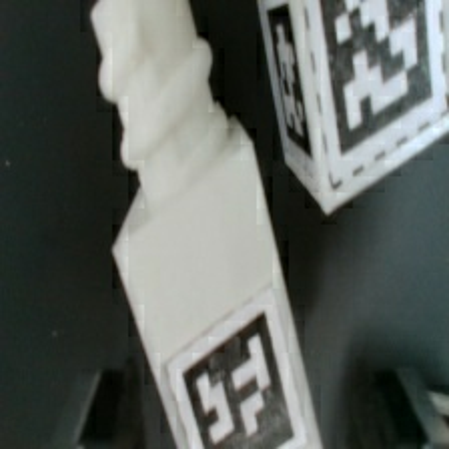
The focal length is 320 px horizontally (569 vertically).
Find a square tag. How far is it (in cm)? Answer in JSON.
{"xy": [235, 387], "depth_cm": 7.2}
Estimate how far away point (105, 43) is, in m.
0.066
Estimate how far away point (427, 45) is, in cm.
6.3
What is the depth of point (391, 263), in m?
0.103
